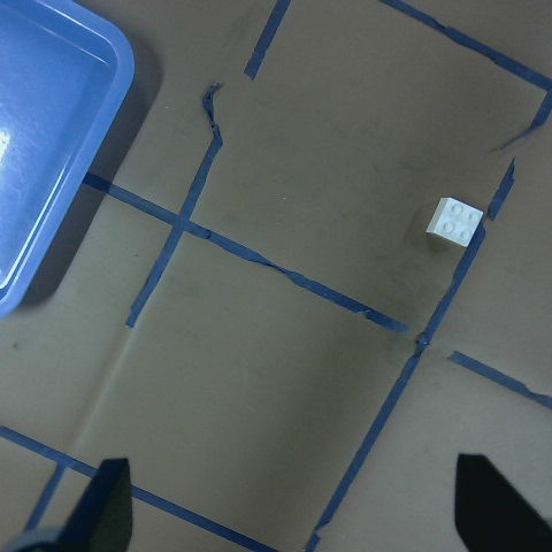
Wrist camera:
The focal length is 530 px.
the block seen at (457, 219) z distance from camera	17.4 inches.
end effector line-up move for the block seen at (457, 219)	Right 6.2 inches, then up 3.1 inches.
